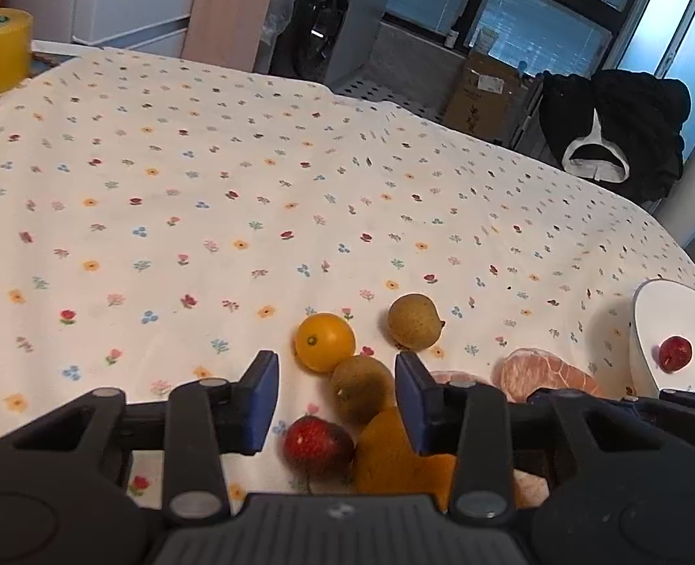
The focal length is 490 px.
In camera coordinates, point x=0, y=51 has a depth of 26.7 centimeters.
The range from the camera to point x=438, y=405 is 11.0 centimeters.
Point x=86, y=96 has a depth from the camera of 30.6 centimeters.
